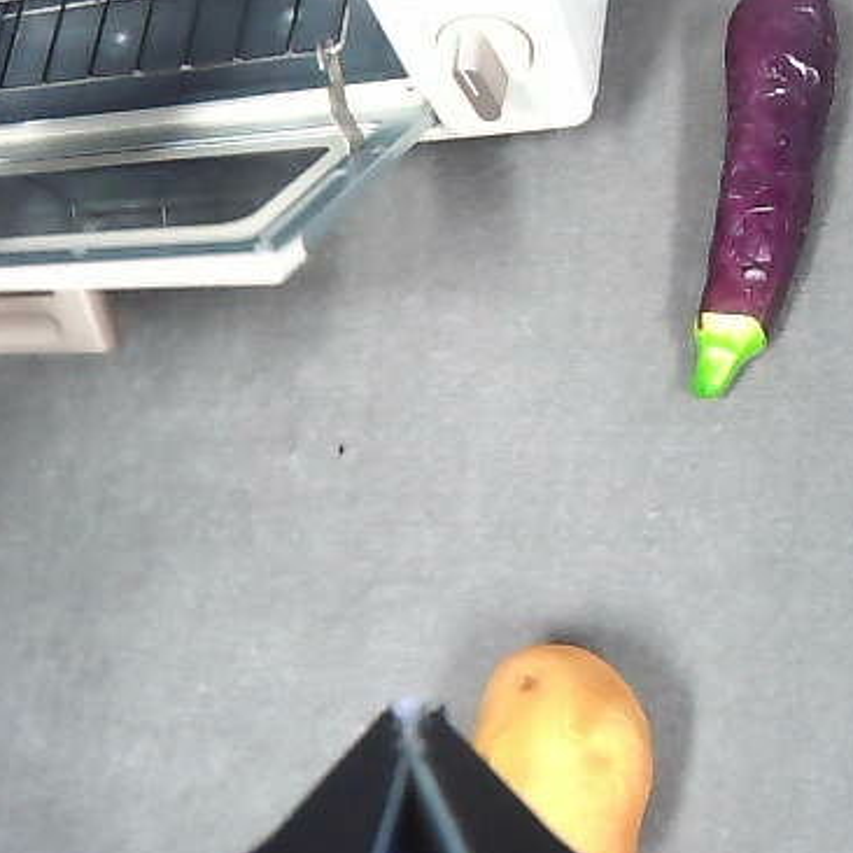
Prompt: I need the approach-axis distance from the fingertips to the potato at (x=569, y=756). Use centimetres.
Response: around 18.0 centimetres

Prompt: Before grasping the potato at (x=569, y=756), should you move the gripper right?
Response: yes

